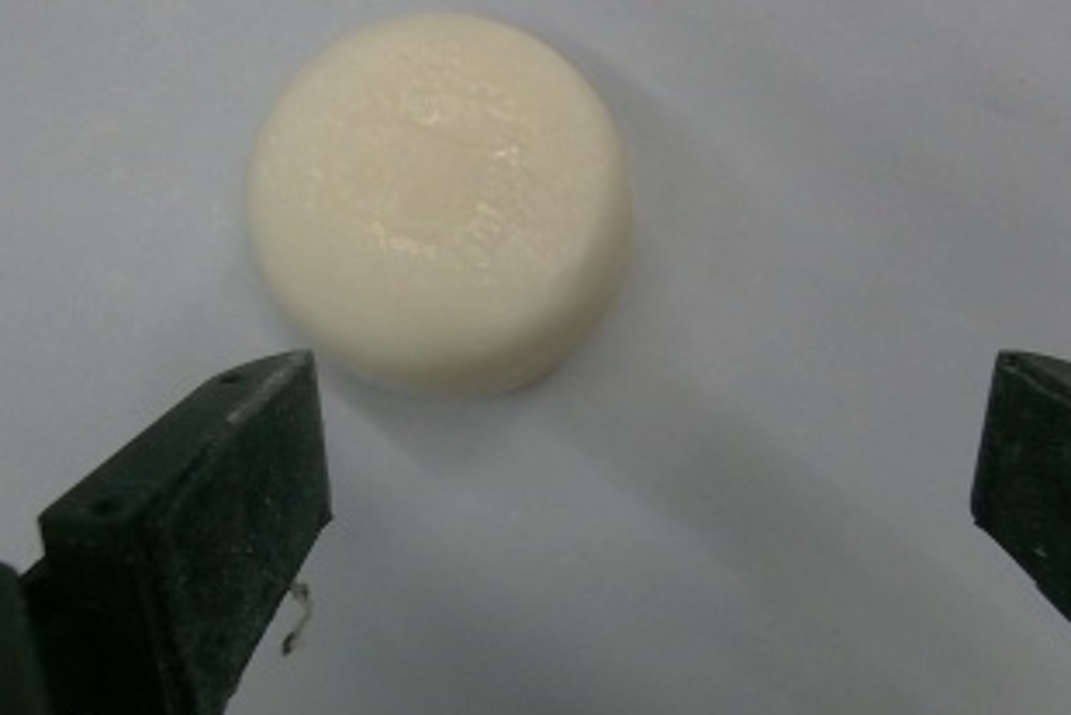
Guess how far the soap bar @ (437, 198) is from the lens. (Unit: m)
It's about 0.118 m away.
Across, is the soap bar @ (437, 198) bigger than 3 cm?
yes
